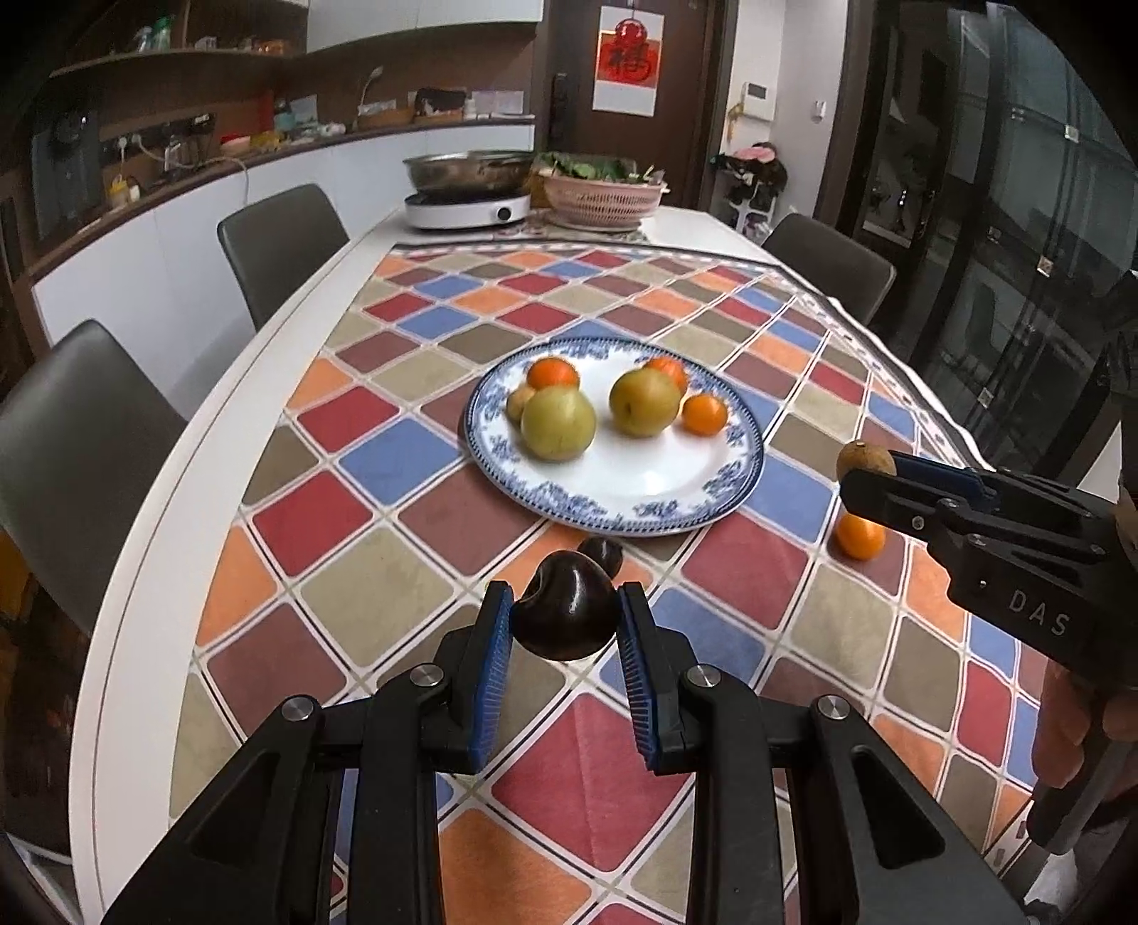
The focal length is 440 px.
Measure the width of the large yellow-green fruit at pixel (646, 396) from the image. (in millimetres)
The large yellow-green fruit at pixel (646, 396) has a width of 50 mm.
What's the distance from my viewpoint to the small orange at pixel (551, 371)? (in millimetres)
Relative to the camera, the small orange at pixel (551, 371) sits at a depth of 313 mm.
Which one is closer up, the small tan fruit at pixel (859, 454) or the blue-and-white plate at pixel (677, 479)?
Checking the small tan fruit at pixel (859, 454) against the blue-and-white plate at pixel (677, 479), the one with less depth is the small tan fruit.
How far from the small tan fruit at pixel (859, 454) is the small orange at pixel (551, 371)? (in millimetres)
As the crow flies, the small orange at pixel (551, 371) to the small tan fruit at pixel (859, 454) is 221 mm.
